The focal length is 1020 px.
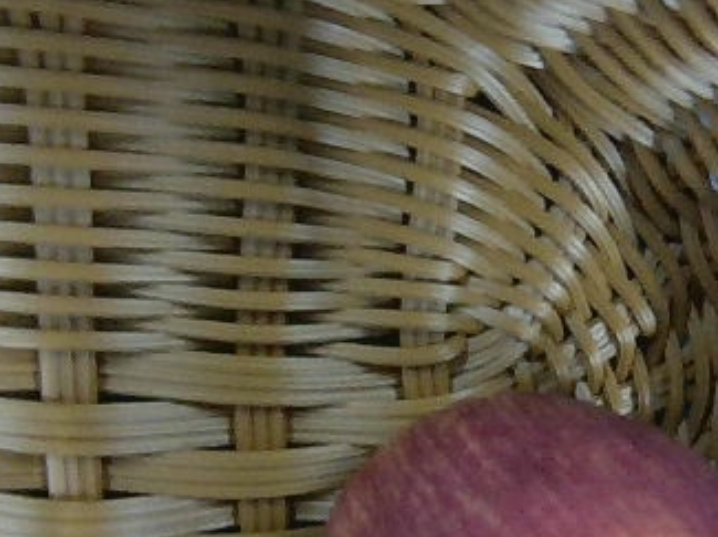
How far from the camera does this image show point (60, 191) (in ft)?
0.544

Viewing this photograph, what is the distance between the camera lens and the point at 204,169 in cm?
17.0

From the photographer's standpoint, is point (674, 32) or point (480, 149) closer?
point (674, 32)

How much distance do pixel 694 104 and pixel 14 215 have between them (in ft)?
0.360

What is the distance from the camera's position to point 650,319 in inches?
7.34

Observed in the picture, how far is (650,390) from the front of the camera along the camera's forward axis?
191mm

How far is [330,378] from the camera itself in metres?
0.179

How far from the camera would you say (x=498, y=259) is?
180 mm

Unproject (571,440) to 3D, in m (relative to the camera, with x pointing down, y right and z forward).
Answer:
(0.026, 0.032, 0.153)

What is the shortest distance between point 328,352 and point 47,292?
0.151 feet

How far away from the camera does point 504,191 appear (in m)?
0.179

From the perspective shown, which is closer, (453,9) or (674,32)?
(674,32)

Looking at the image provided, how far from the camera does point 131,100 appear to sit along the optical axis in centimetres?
16.6

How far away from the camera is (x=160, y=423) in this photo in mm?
177

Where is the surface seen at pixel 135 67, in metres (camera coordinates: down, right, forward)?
(-0.031, -0.034, 0.166)

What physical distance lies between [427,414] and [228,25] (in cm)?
7.4

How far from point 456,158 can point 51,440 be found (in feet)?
0.267

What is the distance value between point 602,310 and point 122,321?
0.276 ft

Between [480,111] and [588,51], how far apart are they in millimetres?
22

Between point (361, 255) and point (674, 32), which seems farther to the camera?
point (361, 255)

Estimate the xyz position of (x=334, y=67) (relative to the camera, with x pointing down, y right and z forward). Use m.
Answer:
(-0.033, -0.004, 0.170)
